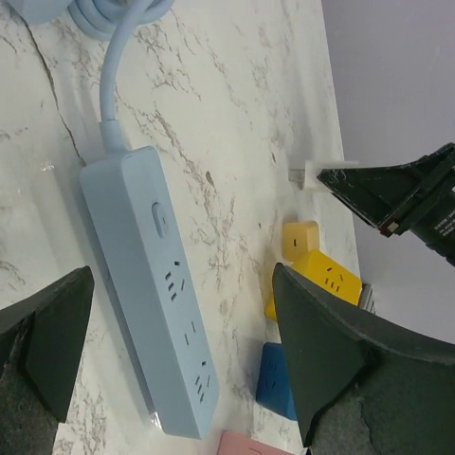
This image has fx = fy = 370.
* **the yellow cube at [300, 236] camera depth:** 39.8 centimeters.
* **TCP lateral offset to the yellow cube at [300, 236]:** Right: 12.6 centimeters.
